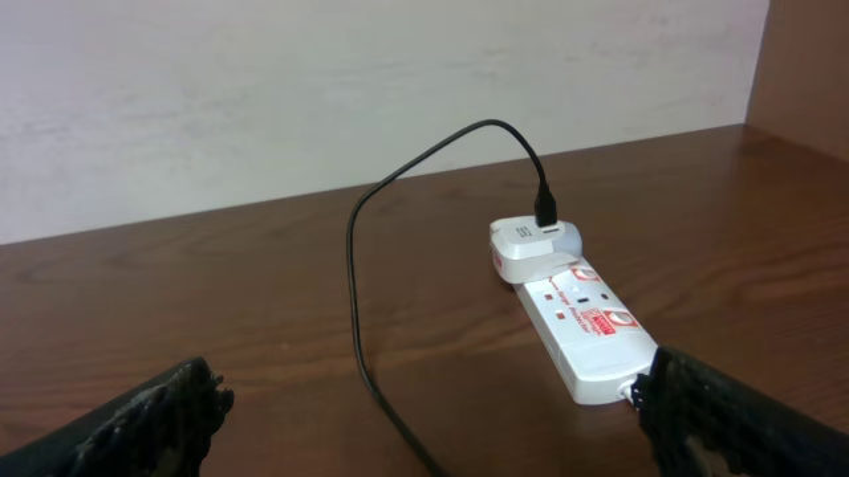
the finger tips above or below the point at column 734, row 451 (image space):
above
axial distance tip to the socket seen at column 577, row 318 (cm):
18.1
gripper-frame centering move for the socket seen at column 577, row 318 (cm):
11.0 to the right, 10.7 down
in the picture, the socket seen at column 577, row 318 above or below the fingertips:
above
